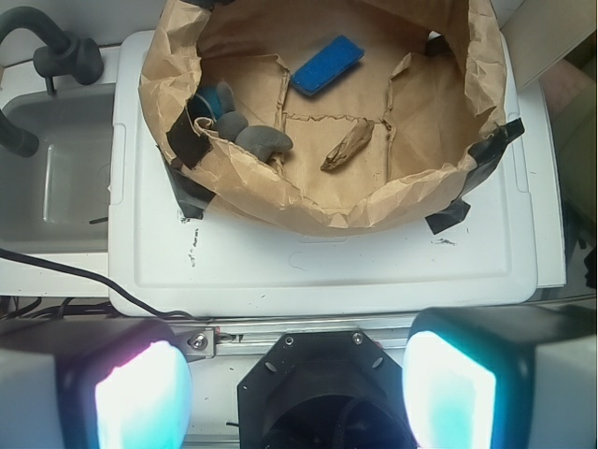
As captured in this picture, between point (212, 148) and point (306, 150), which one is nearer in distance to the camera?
point (212, 148)

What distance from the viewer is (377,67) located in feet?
1.007

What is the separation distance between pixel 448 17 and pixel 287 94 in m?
0.153

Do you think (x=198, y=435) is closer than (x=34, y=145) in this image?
Yes

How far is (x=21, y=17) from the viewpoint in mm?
238

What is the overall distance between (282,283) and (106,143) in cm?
27.7

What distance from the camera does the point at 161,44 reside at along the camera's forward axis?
198 millimetres

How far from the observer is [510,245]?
0.939ft

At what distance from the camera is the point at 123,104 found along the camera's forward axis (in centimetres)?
30.8

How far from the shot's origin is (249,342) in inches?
11.25

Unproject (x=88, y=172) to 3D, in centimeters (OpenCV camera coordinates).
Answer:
(-24.1, -6.9, 36.7)

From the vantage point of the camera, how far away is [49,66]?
0.962 ft

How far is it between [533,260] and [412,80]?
21.2cm

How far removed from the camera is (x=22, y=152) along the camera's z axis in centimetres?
34.0

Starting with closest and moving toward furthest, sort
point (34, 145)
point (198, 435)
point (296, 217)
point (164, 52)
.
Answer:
point (296, 217)
point (164, 52)
point (198, 435)
point (34, 145)

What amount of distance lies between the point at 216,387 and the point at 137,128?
266 millimetres

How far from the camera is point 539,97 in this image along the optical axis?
30.0 cm

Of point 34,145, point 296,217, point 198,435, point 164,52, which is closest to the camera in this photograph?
point 296,217

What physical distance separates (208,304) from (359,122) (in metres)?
0.221

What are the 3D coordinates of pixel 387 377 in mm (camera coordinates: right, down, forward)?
(85, 122, 249)

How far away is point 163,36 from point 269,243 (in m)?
0.184

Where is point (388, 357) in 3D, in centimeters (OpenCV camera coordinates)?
(9.0, 11.1, 26.2)

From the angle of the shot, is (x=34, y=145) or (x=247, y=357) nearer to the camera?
(x=247, y=357)
